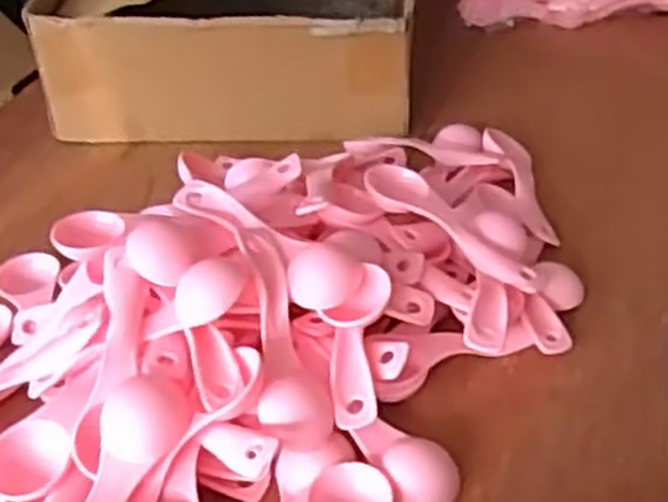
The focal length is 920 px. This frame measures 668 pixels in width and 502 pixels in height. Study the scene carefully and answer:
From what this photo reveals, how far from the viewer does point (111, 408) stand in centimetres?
41.1

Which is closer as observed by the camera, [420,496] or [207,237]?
[420,496]

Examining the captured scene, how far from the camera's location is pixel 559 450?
43.7 cm

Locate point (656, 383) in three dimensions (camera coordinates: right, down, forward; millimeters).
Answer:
(161, 66, 463)

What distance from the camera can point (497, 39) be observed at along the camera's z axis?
2.662 ft

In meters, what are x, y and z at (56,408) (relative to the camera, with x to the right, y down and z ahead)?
(-0.128, 0.072, 0.433)

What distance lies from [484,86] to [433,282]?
0.936 ft

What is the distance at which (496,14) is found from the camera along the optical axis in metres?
0.82

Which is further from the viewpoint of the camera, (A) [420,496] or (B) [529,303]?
(B) [529,303]

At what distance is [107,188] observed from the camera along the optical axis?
2.187ft

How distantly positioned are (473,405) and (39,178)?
38.0 cm

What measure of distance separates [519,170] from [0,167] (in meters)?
0.38

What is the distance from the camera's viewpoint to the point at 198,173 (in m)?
0.62

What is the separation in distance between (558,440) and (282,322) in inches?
5.63

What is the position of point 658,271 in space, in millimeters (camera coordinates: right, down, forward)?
(190, 12, 536)

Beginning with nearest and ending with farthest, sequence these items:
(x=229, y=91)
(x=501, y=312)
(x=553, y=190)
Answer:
(x=501, y=312) < (x=553, y=190) < (x=229, y=91)

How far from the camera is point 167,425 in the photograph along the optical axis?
0.41 meters

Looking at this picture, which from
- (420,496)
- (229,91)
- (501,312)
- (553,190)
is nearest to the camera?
(420,496)

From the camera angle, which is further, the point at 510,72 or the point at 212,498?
the point at 510,72

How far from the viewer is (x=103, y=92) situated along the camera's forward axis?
2.200 ft

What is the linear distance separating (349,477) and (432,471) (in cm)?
4.0

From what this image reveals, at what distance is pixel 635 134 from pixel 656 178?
5.1cm

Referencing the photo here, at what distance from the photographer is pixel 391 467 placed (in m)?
0.42
